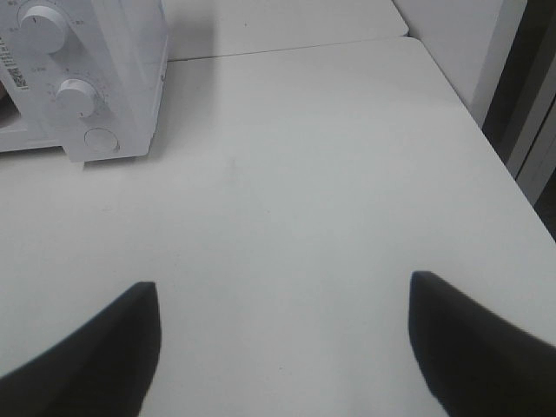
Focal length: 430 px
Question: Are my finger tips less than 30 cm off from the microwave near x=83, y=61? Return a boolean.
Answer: false

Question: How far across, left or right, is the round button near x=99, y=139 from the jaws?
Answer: I'd say 7.7 in left.

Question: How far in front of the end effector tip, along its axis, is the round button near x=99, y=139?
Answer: 15.3 in along the approach axis.

